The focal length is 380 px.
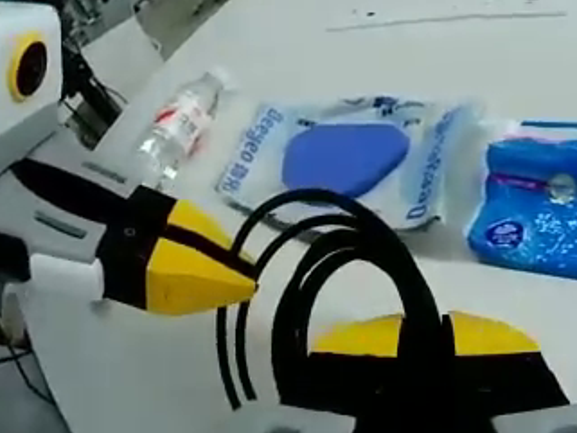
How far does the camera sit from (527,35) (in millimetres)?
256

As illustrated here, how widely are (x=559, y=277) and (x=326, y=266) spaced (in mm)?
121

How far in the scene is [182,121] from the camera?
1.329 feet

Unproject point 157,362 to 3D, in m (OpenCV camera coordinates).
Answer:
(-0.117, 0.122, 0.289)

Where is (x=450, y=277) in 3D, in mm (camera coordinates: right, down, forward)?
(88, 36, 197)

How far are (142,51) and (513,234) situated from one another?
219.0 centimetres

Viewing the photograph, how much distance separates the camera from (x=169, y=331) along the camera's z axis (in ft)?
0.979

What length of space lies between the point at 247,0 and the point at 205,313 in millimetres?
687

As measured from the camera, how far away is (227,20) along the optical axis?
0.697 metres

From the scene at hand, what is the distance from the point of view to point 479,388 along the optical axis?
0.218ft

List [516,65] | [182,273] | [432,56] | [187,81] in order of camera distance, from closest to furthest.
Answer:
[182,273], [516,65], [432,56], [187,81]

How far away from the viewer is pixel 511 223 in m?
0.182

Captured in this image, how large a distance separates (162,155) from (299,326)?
0.940ft

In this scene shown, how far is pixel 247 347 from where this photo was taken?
9.82 inches

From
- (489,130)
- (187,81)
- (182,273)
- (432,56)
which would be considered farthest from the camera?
(187,81)

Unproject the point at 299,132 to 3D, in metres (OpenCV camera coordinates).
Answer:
(0.009, -0.073, 0.328)

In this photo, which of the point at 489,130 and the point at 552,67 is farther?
the point at 552,67

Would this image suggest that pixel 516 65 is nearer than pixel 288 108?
Yes

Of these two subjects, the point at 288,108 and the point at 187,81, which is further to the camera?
the point at 187,81

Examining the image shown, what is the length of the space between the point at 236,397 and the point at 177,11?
15.741ft

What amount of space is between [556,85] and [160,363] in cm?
38.1

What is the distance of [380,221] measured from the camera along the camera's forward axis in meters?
0.145

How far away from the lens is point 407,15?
14.58 inches
